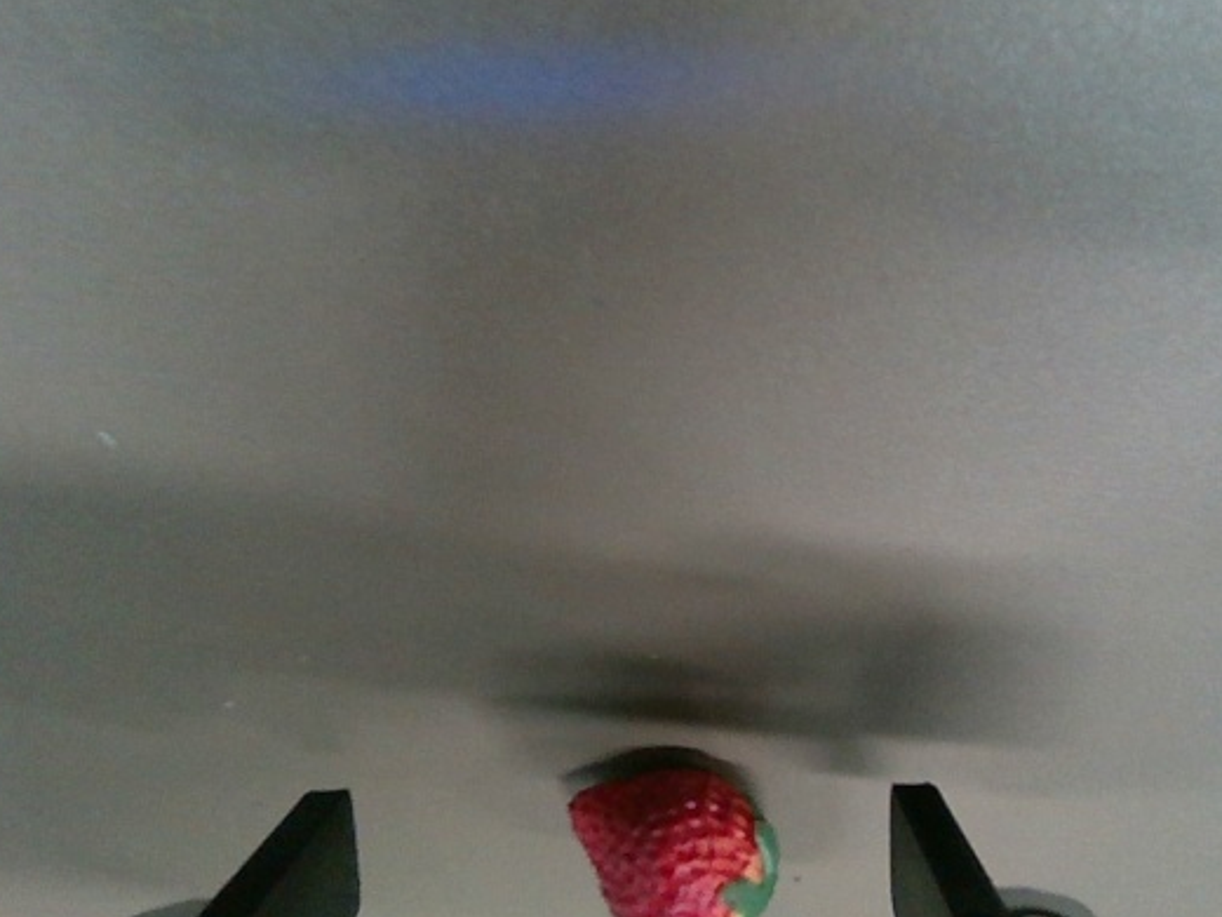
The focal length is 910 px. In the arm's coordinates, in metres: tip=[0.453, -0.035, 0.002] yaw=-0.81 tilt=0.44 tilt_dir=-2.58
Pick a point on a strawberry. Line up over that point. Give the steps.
Strawberry: pixel (675, 840)
Going straight down, the gripper lands at: (625, 805)
Error right in the image ≈ 0.010 m
Error up in the image ≈ -0.001 m
Image right, in the arm's axes = (cos(yaw), sin(yaw)) = (cos(-0.81), sin(-0.81)) = (0.689, -0.724)
Image up, in the arm's axes = (-sin(yaw), cos(yaw)) = (0.724, 0.689)
Move = error right * image right + error up * image up = 0.010 * (0.689, -0.724) + (-0.001) * (0.724, 0.689) = (0.006, -0.008) m
Goal = tip + move = (0.453, -0.035) + (0.006, -0.008) = (0.459, -0.043) m
Length of the move = sqrt(0.006^2 + (-0.008)^2) = 0.010 m
Lined up before moving (within 0.02 m)? 0.010 < 0.02, so yes
